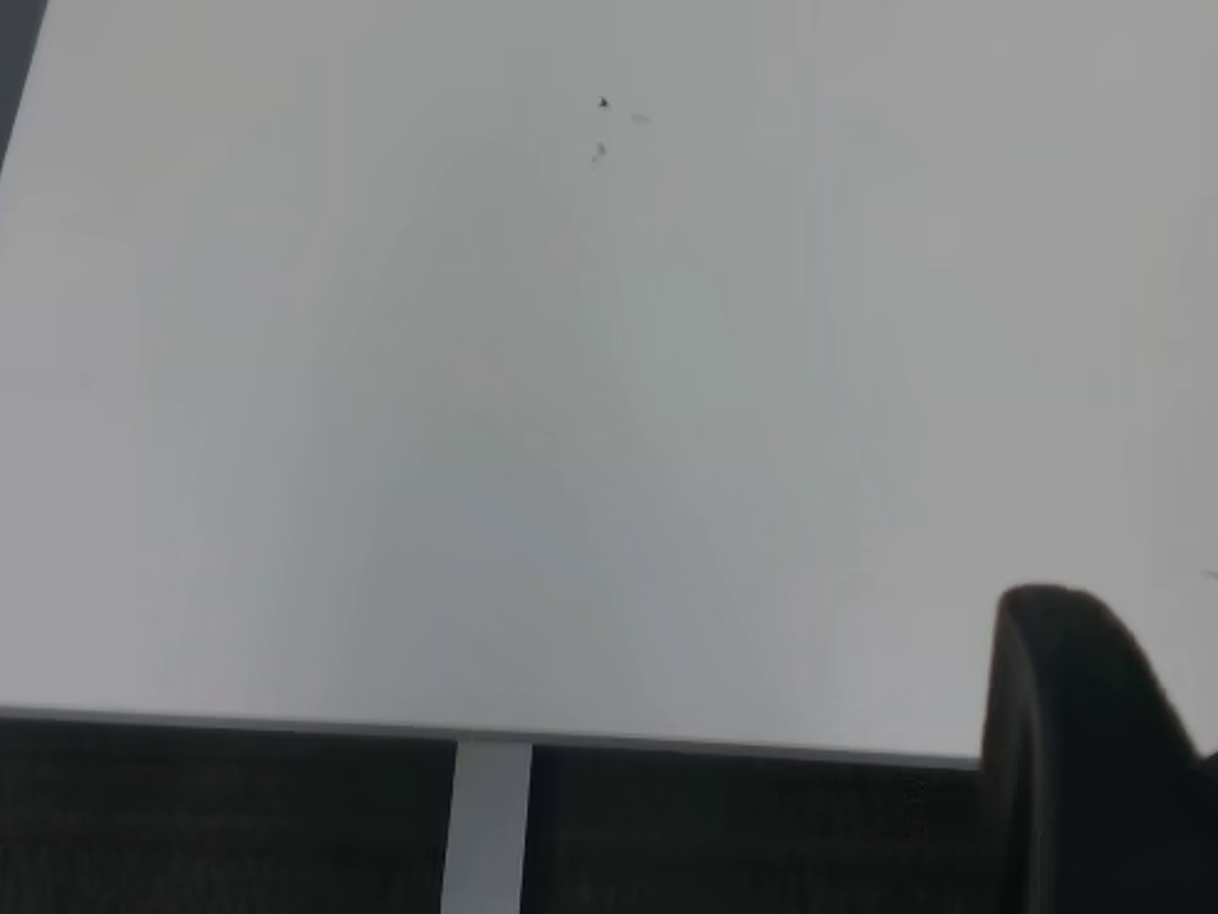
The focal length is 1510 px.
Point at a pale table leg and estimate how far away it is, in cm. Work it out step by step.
Location: (488, 826)
Edges: (449, 832), (523, 838)
Size in the image = √((523 - 449)² + (838 - 832)²) = 74 px
Real size ≈ 5.7 cm
Depth = focal length × real size / size in the image = 1510 × 5.7 / 74 = 116.3 cm
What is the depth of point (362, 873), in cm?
115.7
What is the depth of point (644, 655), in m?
0.47
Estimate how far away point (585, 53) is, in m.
0.58
